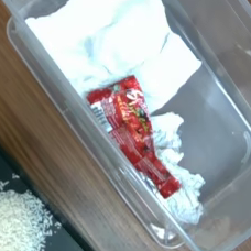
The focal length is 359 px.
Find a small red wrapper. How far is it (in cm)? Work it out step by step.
Pixel: (133, 132)
Opposite edges: (110, 86), (154, 185)
Size in the image = √((154 - 110)² + (185 - 86)²) = 108 px
Physical size ≈ 11.5 cm
Depth = focal length × physical size / size in the image = 359 × 11.5 / 108 = 38.2 cm
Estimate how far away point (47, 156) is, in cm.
40.3
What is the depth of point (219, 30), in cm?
39.2
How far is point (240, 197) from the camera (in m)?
0.412
